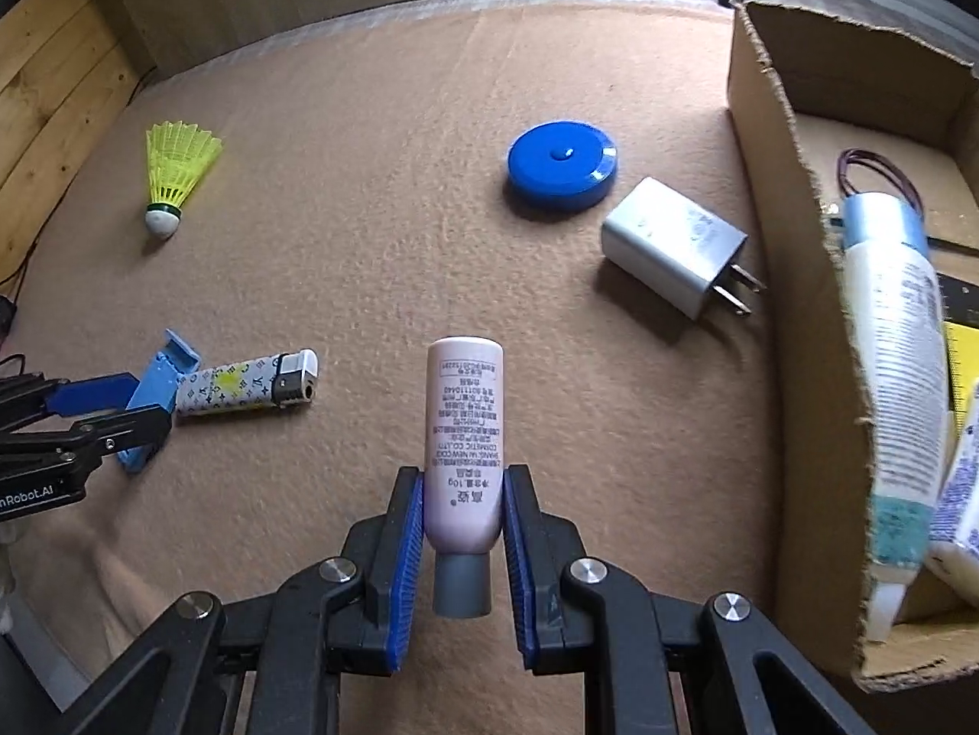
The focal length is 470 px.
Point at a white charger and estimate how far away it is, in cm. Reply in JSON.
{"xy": [678, 257], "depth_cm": 14.8}
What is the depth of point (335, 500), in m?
0.17
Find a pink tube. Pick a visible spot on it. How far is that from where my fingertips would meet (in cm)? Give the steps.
Where the fingertips would meet: pixel (465, 489), depth ≈ 12.9 cm
Pink tube: pixel (464, 440), depth ≈ 11.3 cm
Forward = object depth - fingertip depth = 11.3 - 12.9 = -1.6 cm
Right of the fingertips ≈ 0.0 cm
Down from the fingertips ≈ -1.7 cm
Distance = √(forward² + right² + down²) = √((-1.6)² + 0.0² + (-1.7)²) = 2.3 cm
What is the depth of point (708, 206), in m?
0.18
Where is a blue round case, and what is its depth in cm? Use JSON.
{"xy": [563, 165], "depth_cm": 18.9}
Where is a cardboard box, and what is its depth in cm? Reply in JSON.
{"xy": [789, 150], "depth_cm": 11.4}
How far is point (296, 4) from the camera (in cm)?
35.7
